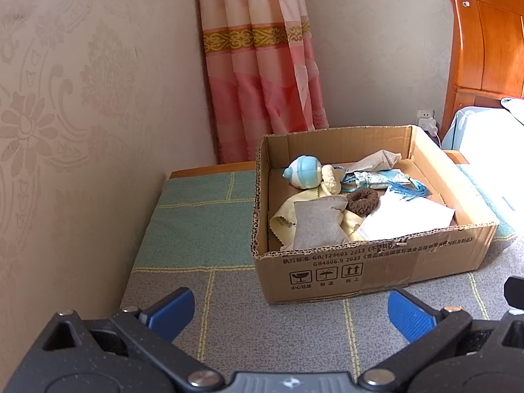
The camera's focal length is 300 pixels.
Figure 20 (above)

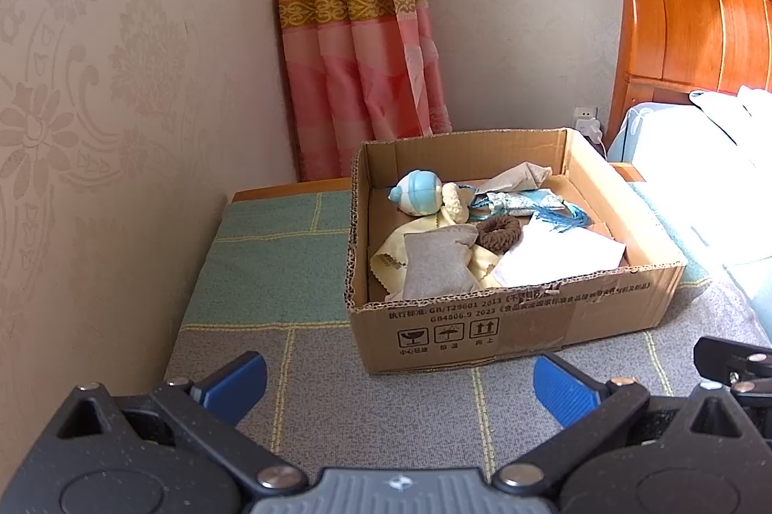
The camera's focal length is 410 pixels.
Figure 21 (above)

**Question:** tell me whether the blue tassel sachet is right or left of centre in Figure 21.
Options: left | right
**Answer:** right

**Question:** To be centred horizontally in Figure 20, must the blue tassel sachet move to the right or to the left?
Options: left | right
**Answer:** left

